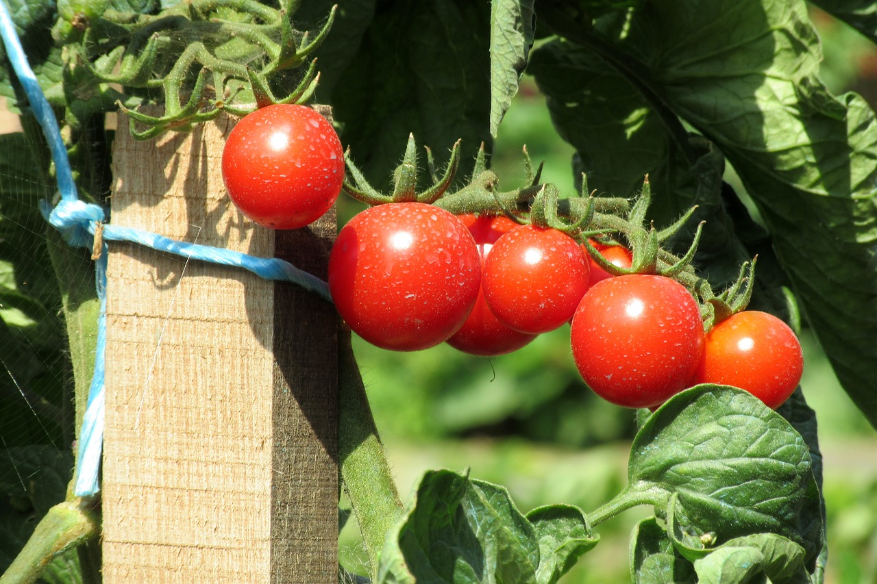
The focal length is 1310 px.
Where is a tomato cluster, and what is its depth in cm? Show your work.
Pixel: (498, 280)
Edges: (222, 166), (792, 389)
Apparent span = √((792 - 222)² + (389 - 166)²) = 612 px
True span ≈ 12.3 cm
Depth = focal length · true span / apparent span = 1310 · 12.3 / 612 = 26.3 cm
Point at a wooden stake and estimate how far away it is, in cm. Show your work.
Pixel: (215, 384)
Edges: (187, 135), (236, 580)
Apparent span = √((236 - 187)² + (580 - 135)²) = 448 px
True span ≈ 9.1 cm
Depth = focal length · true span / apparent span = 1310 · 9.1 / 448 = 26.6 cm
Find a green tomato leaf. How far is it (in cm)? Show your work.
Pixel: (728, 467)
Edges: (645, 422), (821, 518)
Apparent span = √((821 - 645)² + (518 - 422)²) = 200 px
True span ≈ 4.1 cm
Depth = focal length · true span / apparent span = 1310 · 4.1 / 200 = 26.9 cm
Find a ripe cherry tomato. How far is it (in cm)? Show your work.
Pixel: (404, 274)
Edges: (329, 269), (479, 280)
Apparent span = √((479 - 329)² + (280 - 269)²) = 150 px
True span ≈ 3.0 cm
Depth = focal length · true span / apparent span = 1310 · 3.0 / 150 = 26.2 cm
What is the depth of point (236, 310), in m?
0.265
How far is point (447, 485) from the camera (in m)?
0.250
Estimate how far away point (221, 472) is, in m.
0.263
